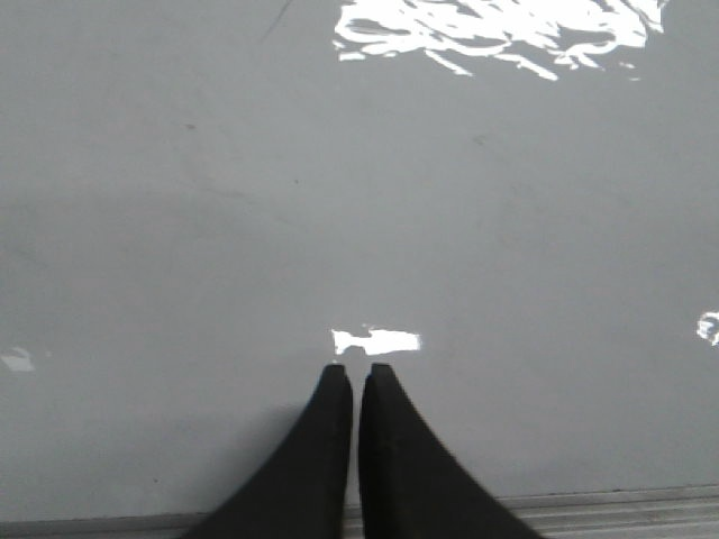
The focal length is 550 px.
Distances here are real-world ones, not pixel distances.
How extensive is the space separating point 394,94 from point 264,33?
1.51 inches

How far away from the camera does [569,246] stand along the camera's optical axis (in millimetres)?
152

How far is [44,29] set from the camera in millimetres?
140

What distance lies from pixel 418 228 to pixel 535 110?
48 mm

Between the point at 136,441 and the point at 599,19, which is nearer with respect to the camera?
the point at 136,441

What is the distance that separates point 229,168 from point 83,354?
56 millimetres

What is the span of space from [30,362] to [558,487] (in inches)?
5.12

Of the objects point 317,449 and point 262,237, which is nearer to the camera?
point 317,449

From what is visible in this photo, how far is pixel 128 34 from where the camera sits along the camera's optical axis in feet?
0.468

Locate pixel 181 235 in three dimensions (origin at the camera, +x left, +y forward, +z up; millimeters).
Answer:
(45, 138, 2)

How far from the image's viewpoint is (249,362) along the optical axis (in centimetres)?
13.3

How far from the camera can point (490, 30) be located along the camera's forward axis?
15.7 centimetres

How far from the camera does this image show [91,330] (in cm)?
12.9

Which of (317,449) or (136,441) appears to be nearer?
(317,449)

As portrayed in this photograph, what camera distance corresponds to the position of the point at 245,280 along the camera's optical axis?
139 millimetres

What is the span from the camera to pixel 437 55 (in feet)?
0.505

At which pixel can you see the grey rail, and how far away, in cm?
(629, 509), 13.8 cm

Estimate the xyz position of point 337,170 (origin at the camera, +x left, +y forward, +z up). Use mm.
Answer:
(6, 146, 20)
